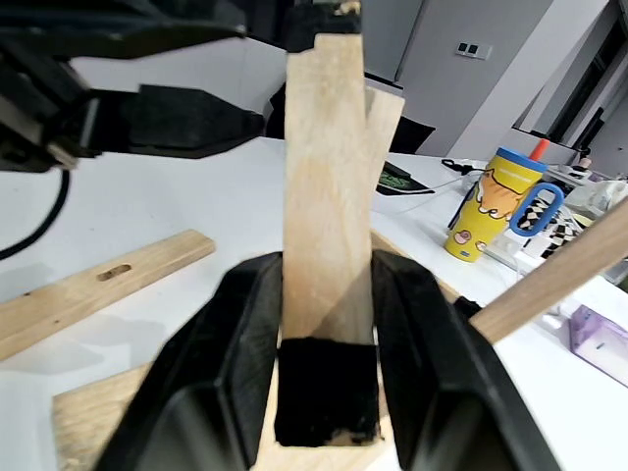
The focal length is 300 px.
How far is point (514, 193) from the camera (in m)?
0.496
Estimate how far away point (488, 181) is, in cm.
51.4
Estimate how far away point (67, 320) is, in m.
0.234
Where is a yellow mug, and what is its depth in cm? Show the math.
Pixel: (497, 201)
Edge pixels: (478, 257), (539, 162)
Size in pixels = √((539 - 478)² + (257 - 162)²) = 113 px
Actual size ≈ 18.8 cm
Distance = focal length · actual size / size in pixels = 300 · 18.8 / 113 = 49.9 cm
